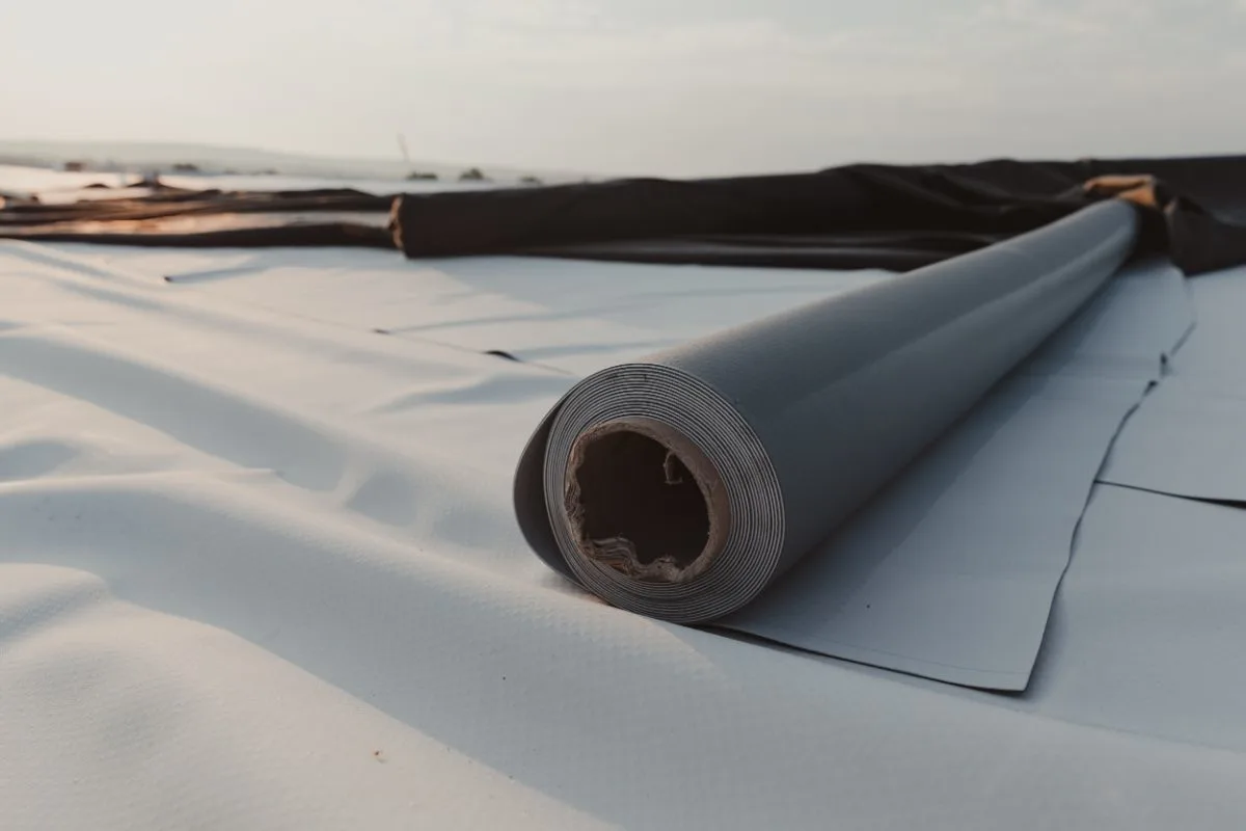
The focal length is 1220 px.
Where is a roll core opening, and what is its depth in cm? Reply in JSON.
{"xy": [646, 501], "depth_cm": 75.2}
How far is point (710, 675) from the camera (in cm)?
61.7
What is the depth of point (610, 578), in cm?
71.2
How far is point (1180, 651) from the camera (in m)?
0.667
